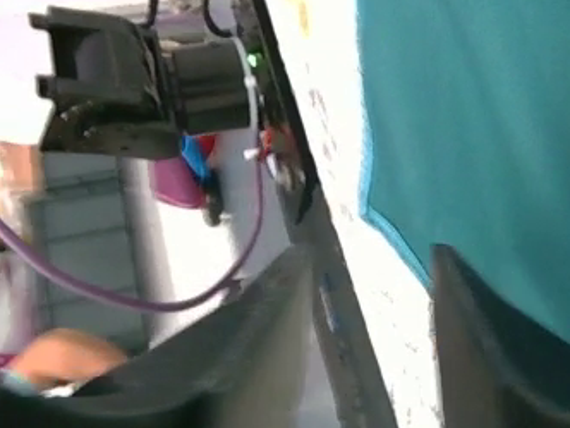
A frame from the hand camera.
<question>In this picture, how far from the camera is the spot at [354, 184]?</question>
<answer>0.323 metres.</answer>
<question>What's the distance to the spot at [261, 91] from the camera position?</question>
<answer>0.458 metres.</answer>
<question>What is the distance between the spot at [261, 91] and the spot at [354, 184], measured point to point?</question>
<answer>0.159 metres.</answer>
